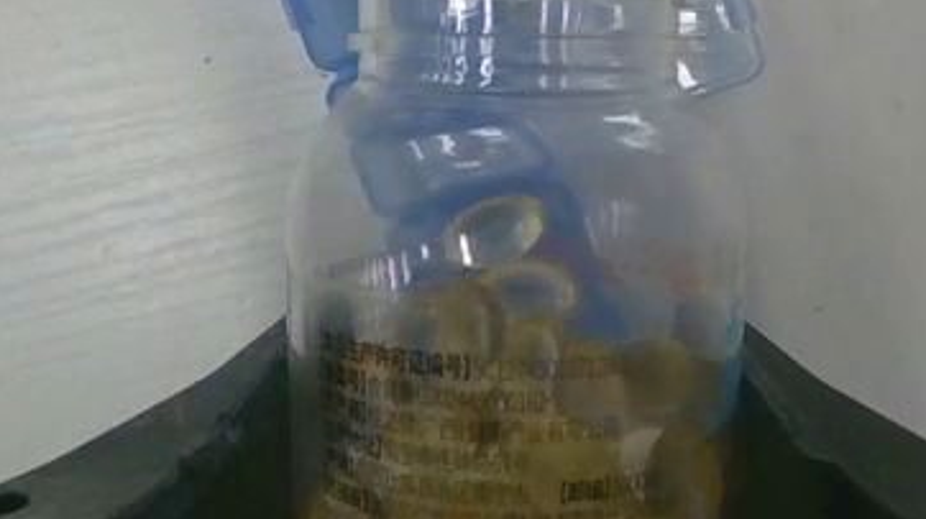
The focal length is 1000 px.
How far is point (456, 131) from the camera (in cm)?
9.8
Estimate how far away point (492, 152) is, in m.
0.097
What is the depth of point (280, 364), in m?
0.114
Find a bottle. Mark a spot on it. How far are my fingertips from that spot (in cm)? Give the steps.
Where the fingertips would meet: at (516, 322), depth ≈ 14.9 cm
Bottle: at (517, 198), depth ≈ 9.6 cm
Forward = object depth − fingertip depth = 9.6 − 14.9 = -5.3 cm
Right of the fingertips ≈ 0.1 cm
Down from the fingertips ≈ -1.8 cm
Total distance = √(forward² + right² + down²) = √((-5.3)² + 0.1² + (-1.8)²) = 5.6 cm
